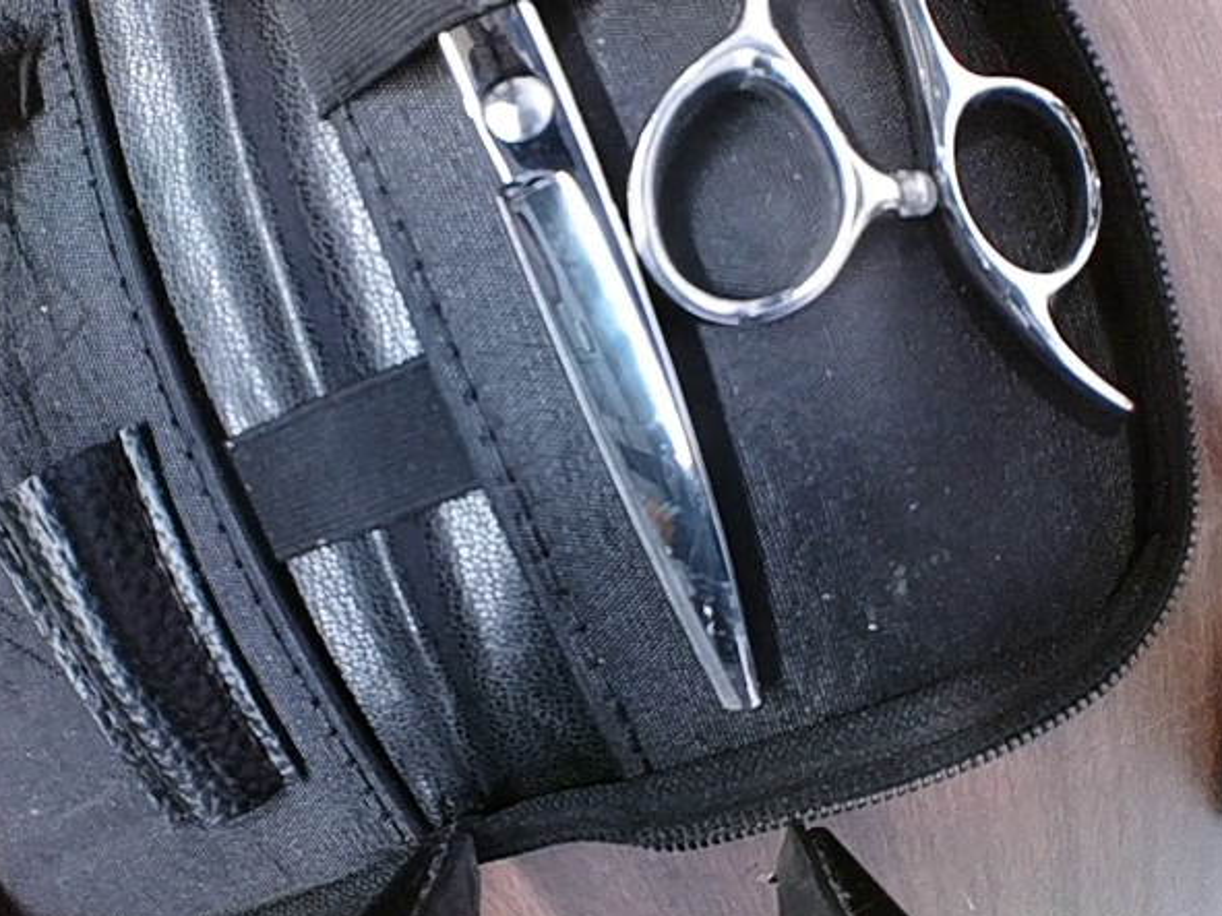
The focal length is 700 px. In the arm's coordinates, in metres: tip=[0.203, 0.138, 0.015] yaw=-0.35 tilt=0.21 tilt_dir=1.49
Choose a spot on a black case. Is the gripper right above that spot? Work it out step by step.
Black case: at (218, 718)
Going straight down, the gripper lands at: (629, 848)
Offset right in the image ~ -0.054 m
Offset up in the image ~ 0.027 m
Image right, in the arm's axes = (cos(yaw), sin(yaw)) = (cos(-0.35), sin(-0.35)) = (0.939, -0.343)
Image up, in the arm's axes = (-sin(yaw), cos(yaw)) = (0.343, 0.939)
Move = offset right * image right + offset up * image up = -0.054 * (0.939, -0.343) + 0.027 * (0.343, 0.939) = (-0.041, 0.044) m
New position = tip + move = (0.203, 0.138) + (-0.041, 0.044) = (0.162, 0.182) m
Distance to move = sqrt((-0.041)**2 + 0.044**2) = 0.060 m
Lined up (within 0.02 m)? 0.060 >= 0.02, so no
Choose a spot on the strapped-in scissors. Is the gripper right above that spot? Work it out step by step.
Strapped-in scissors: at (755, 56)
Going straight down, the gripper lands at: (629, 848)
Offset right in the image ~ 0.015 m
Offset up in the image ~ 0.104 m
Image right, in the arm's axes = (cos(yaw), sin(yaw)) = (cos(-0.35), sin(-0.35)) = (0.939, -0.343)
Image up, in the arm's axes = (-sin(yaw), cos(yaw)) = (0.343, 0.939)
Move = offset right * image right + offset up * image up = 0.015 * (0.939, -0.343) + 0.104 * (0.343, 0.939) = (0.050, 0.093) m
New position = tip + move = (0.203, 0.138) + (0.050, 0.093) = (0.253, 0.231) m
Distance to move = sqrt(0.050**2 + 0.093**2) = 0.106 m
Lined up (within 0.02 m)? 0.106 >= 0.02, so no
